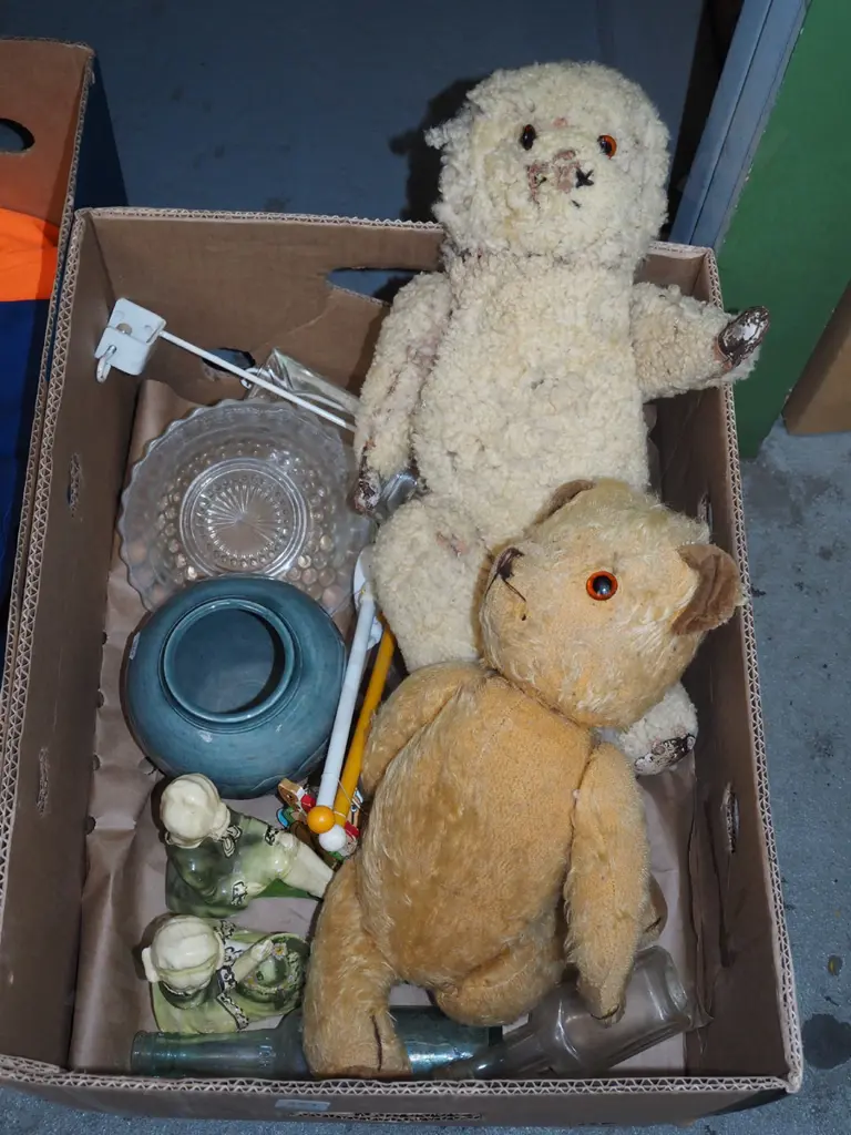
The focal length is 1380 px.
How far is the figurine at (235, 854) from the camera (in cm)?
87.1
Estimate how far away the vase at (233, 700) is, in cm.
91.9
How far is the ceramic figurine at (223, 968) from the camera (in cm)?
84.6
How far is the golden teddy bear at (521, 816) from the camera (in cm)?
83.3
